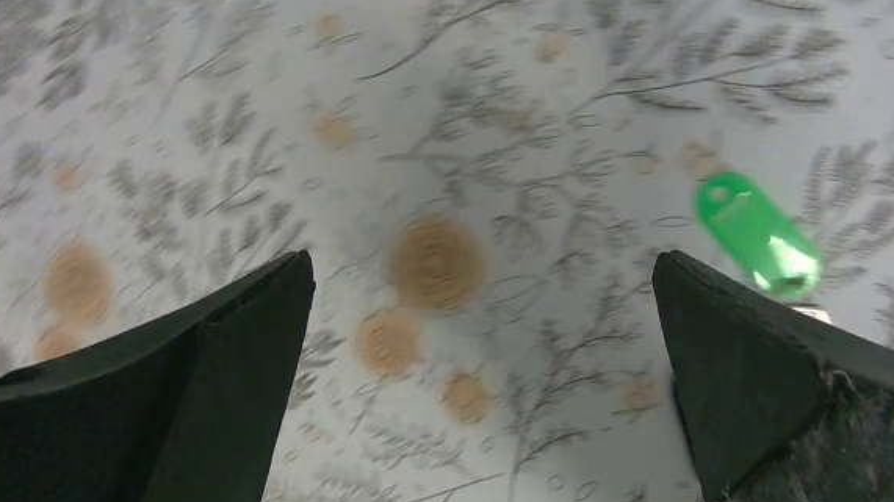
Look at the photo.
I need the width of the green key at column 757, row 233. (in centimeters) 2.4 centimeters or so.
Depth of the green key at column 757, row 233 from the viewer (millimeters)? Depth: 211 millimeters.
